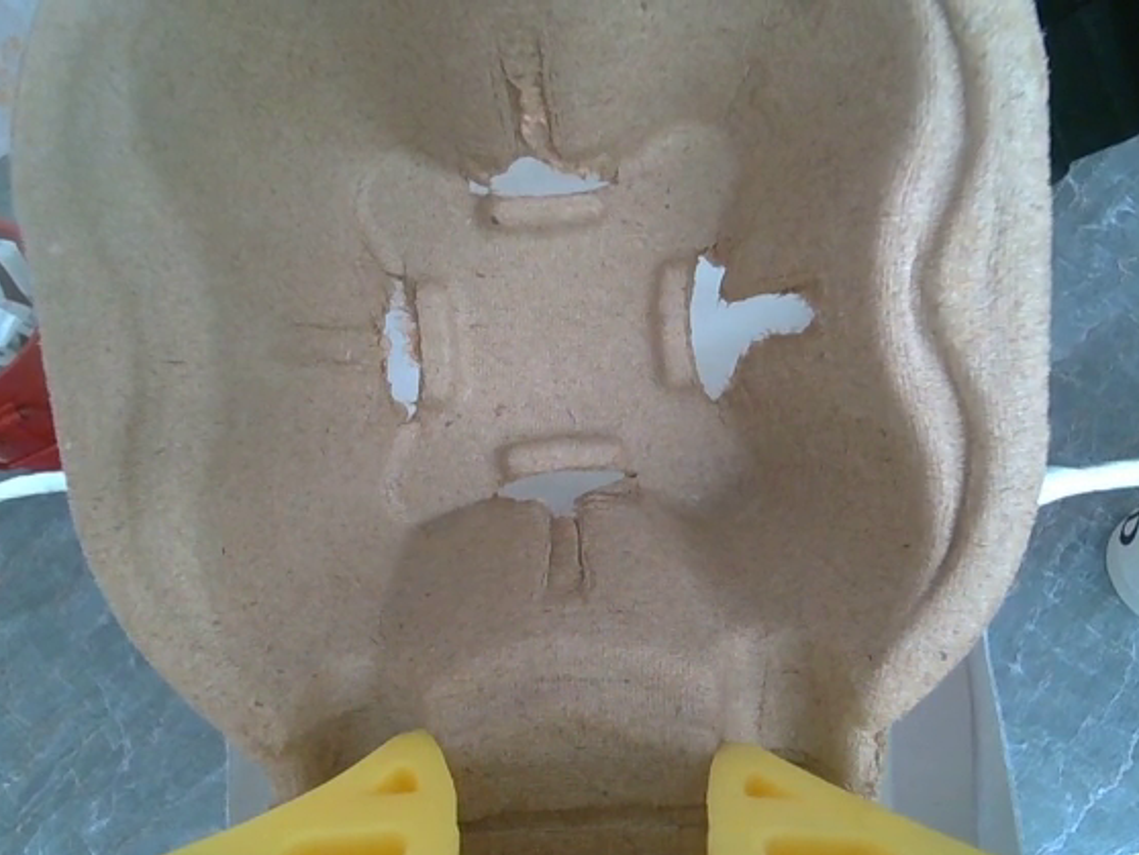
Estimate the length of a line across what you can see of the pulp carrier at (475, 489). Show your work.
Actual size ~ 9.9 cm
Edge pixels: (70, 489), (1037, 489)
Apparent size = 1037 - 70 = 967 px
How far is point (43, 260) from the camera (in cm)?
8.0
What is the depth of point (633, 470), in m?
0.117
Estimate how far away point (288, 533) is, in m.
0.100
